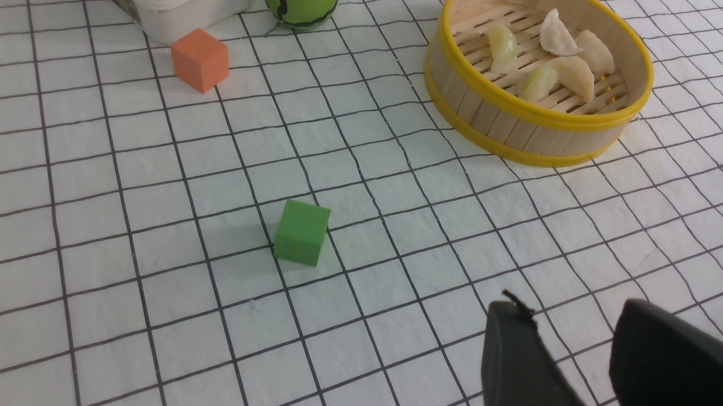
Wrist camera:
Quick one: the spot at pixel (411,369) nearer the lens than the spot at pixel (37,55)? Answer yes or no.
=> Yes
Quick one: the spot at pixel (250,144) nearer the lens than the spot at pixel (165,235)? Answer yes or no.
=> No
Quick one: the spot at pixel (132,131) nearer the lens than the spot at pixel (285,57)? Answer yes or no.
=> Yes
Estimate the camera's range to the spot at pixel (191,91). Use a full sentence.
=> The picture puts the spot at pixel (191,91) at a depth of 50.4cm.
